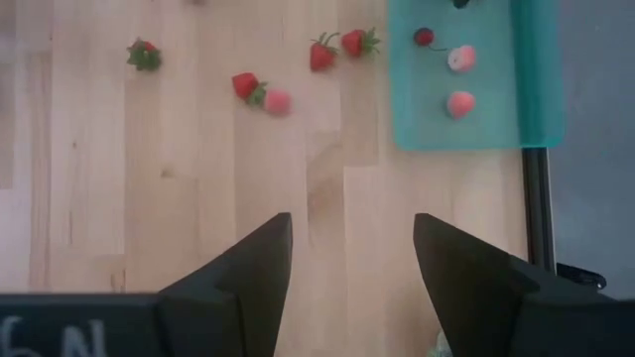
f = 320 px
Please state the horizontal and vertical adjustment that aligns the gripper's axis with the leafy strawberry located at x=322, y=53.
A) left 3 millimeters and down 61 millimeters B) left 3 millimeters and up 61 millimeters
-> B) left 3 millimeters and up 61 millimeters
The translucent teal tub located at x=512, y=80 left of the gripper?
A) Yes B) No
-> B) No
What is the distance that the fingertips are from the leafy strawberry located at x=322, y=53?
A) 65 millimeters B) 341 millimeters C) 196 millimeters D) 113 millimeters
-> B) 341 millimeters
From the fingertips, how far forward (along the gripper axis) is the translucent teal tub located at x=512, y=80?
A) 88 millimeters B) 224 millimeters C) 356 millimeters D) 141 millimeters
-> C) 356 millimeters
